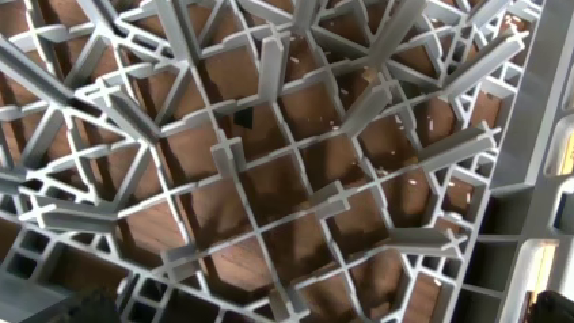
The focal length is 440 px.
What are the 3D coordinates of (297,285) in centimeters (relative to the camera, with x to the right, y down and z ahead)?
(0.7, 7.3, 26.3)

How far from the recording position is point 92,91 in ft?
0.873

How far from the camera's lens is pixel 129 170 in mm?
266

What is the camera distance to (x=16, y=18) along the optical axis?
0.281m

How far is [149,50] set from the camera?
27.5 cm

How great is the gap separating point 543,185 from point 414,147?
8.2 cm

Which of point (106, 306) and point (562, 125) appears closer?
point (106, 306)

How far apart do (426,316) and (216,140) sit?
17.4cm

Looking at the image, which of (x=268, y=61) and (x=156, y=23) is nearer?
(x=268, y=61)

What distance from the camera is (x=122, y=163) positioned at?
27.2cm

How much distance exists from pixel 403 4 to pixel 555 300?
0.572 ft

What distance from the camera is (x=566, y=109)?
23.0cm

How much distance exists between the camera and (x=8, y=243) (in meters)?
0.261

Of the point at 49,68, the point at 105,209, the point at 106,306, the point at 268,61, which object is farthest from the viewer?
the point at 49,68

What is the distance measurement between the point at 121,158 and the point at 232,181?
0.067 m

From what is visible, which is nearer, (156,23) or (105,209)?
(105,209)

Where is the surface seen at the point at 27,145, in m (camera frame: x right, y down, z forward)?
(-0.146, -0.009, 0.261)

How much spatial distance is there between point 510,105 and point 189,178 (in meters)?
0.216

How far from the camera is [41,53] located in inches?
10.32

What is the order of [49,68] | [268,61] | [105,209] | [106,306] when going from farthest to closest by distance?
[49,68]
[105,209]
[268,61]
[106,306]

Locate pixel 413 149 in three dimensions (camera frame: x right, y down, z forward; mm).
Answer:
(84, -8, 286)

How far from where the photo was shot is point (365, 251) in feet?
0.873

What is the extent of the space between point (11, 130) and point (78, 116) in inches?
1.69
